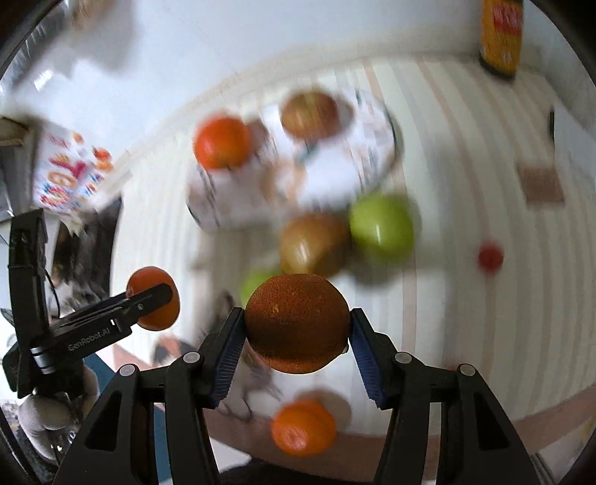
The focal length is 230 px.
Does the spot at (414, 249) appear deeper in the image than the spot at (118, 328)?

yes

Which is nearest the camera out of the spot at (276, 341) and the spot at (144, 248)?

the spot at (276, 341)

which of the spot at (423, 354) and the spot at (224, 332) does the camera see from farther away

the spot at (423, 354)

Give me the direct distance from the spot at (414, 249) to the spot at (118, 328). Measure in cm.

23.4 cm

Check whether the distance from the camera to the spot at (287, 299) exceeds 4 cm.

yes

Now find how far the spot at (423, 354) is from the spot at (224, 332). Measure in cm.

16.8 cm

